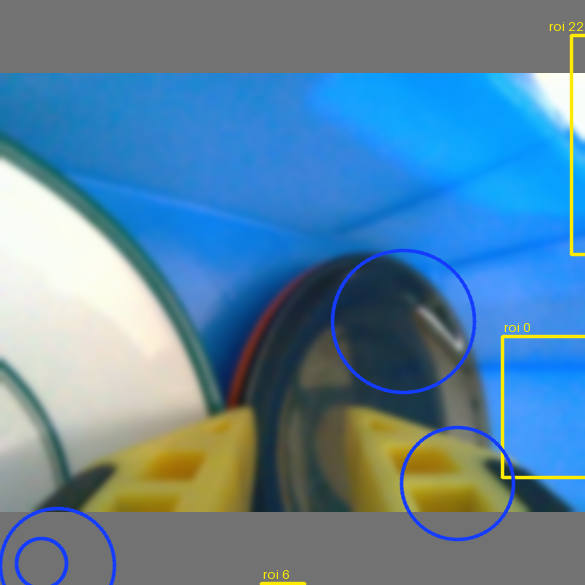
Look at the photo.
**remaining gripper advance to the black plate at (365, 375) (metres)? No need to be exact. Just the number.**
0.05

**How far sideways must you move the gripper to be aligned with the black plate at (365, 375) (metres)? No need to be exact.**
right 0.03

